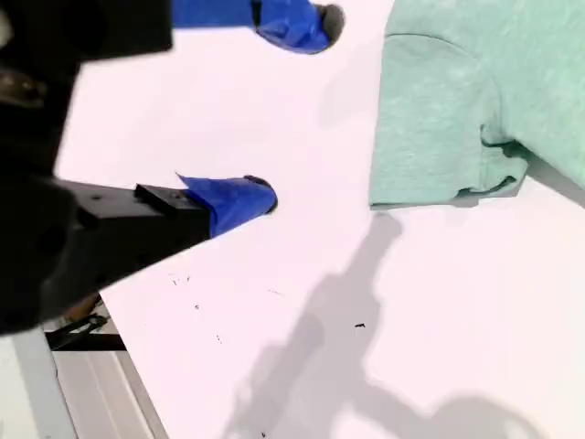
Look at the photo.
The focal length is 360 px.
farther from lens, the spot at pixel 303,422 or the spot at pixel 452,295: the spot at pixel 303,422
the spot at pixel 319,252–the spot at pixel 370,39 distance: 10.3 centimeters
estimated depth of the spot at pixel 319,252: 17.3 centimeters
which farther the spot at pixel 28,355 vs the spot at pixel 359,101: the spot at pixel 28,355
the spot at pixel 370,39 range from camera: 16.6 centimeters
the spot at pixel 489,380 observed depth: 12.5 centimeters
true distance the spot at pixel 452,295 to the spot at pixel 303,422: 9.2 centimeters
